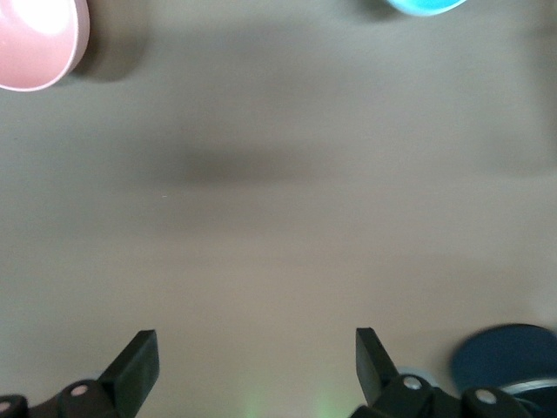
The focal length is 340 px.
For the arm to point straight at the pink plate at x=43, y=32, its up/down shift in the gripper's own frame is twenty-one centimetres up.
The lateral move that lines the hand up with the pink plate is twenty-two centimetres left.
